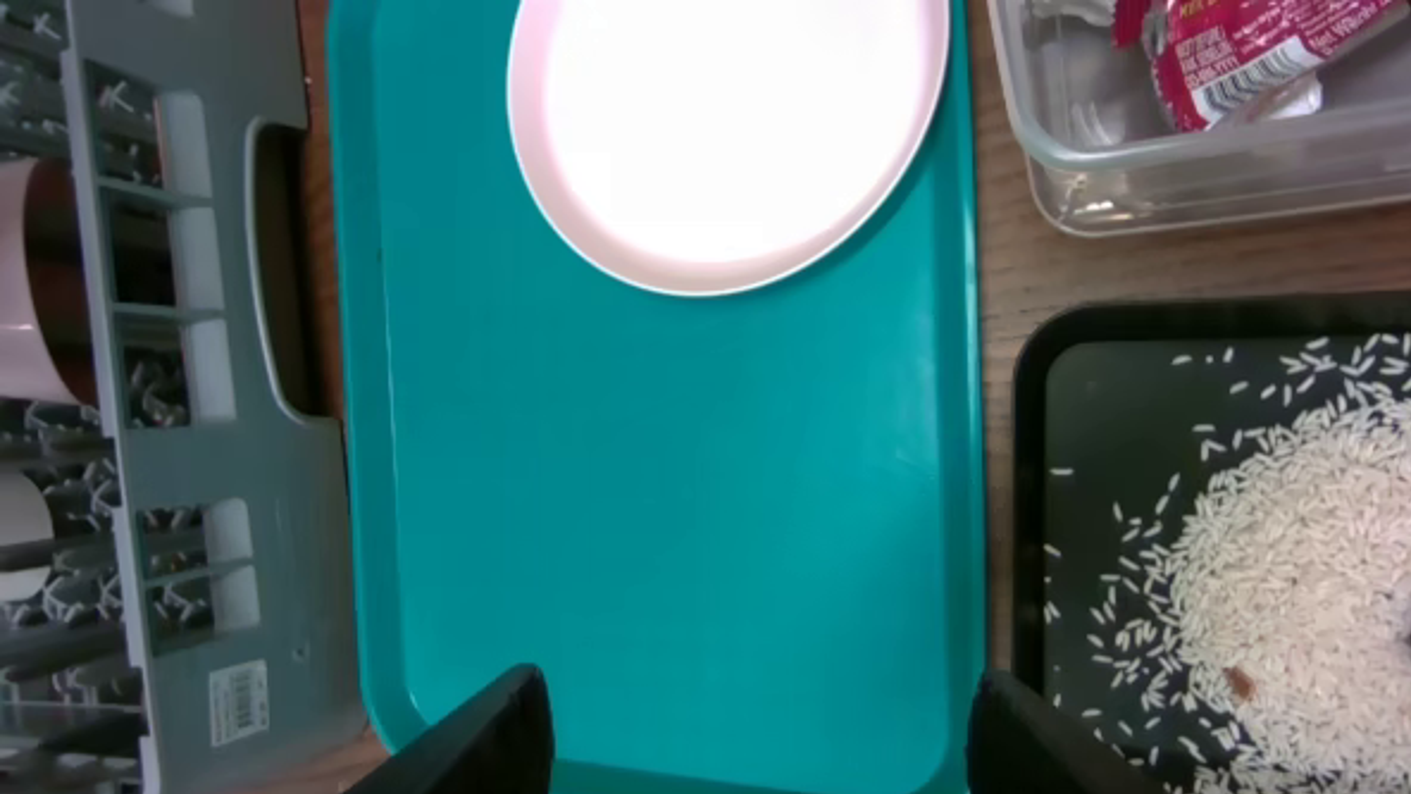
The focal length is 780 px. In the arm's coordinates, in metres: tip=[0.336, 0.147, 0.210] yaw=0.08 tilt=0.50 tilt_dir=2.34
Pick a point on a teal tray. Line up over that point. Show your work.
Teal tray: at (668, 525)
Going straight down, the gripper lands at: (939, 490)
Offset right in the picture ≈ -0.116 m
Offset up in the picture ≈ -0.022 m
Picture right, in the arm's axes = (cos(yaw), sin(yaw)) = (cos(0.08), sin(0.08)) = (0.997, 0.080)
Picture up, in the arm's axes = (-sin(yaw), cos(yaw)) = (-0.080, 0.997)
Move = offset right * picture right + offset up * picture up = -0.116 * (0.997, 0.080) + (-0.022) * (-0.080, 0.997) = (-0.114, -0.031) m
New position = tip + move = (0.336, 0.147) + (-0.114, -0.031) = (0.222, 0.116) m
Distance to move = sqrt((-0.114)^2 + (-0.031)^2) = 0.118 m
Lined up already (within 0.02 m)? 0.118 >= 0.02, so no
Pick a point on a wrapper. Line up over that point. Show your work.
Wrapper: at (1240, 56)
Going straight down, the gripper lands at: (939, 490)
Offset right in the picture ≈ 0.086 m
Offset up in the picture ≈ 0.134 m
Picture right, in the arm's axes = (cos(yaw), sin(yaw)) = (cos(0.08), sin(0.08)) = (0.997, 0.080)
Picture up, in the arm's axes = (-sin(yaw), cos(yaw)) = (-0.080, 0.997)
Move = offset right * picture right + offset up * picture up = 0.086 * (0.997, 0.080) + 0.134 * (-0.080, 0.997) = (0.075, 0.140) m
New position = tip + move = (0.336, 0.147) + (0.075, 0.140) = (0.411, 0.287) m
Distance to move = sqrt(0.075^2 + 0.140^2) = 0.159 m
Lined up already (within 0.02 m)? 0.159 >= 0.02, so no
